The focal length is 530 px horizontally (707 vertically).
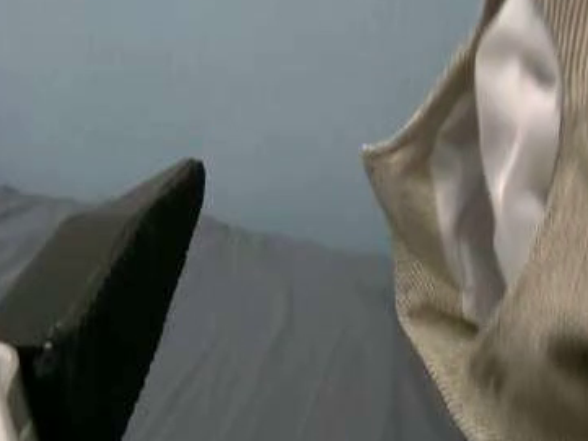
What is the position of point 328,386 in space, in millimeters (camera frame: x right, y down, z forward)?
(36, 123, 532)

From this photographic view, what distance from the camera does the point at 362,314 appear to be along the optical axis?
62.6 cm

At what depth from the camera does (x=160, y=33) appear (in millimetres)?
870

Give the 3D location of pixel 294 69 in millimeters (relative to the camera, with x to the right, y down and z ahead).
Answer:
(2, -174, 814)

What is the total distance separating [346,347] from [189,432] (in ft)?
0.576

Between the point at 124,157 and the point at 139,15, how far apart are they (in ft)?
0.594

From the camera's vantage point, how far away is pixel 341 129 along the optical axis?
81.0 cm

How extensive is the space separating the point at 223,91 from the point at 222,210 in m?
0.148

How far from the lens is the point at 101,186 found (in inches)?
37.94

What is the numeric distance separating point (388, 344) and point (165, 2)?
546mm

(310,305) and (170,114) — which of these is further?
(170,114)

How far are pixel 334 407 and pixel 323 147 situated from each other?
1.257ft

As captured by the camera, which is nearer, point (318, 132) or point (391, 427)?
point (391, 427)

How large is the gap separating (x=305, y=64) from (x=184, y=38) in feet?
0.654

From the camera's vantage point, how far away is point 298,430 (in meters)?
0.492

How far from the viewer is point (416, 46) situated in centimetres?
74.9

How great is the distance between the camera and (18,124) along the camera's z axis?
3.251 ft

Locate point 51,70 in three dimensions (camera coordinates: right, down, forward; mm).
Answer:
(-404, -191, 946)

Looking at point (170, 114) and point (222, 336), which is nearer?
point (222, 336)

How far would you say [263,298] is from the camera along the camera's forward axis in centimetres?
66.3

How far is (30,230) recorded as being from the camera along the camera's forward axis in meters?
0.798
